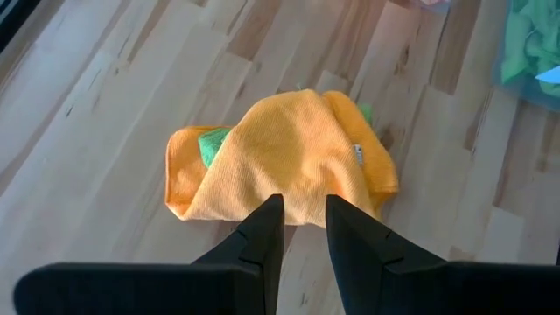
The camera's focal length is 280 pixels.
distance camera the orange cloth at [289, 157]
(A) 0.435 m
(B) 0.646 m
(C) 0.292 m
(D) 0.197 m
(C) 0.292 m
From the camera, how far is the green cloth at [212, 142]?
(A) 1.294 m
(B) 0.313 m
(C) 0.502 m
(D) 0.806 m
(B) 0.313 m
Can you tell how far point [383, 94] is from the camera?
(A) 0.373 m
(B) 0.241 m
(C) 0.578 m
(A) 0.373 m
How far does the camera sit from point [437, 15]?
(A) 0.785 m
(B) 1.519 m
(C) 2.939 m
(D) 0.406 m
(D) 0.406 m
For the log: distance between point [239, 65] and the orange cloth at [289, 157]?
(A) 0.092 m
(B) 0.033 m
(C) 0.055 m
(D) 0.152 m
(D) 0.152 m
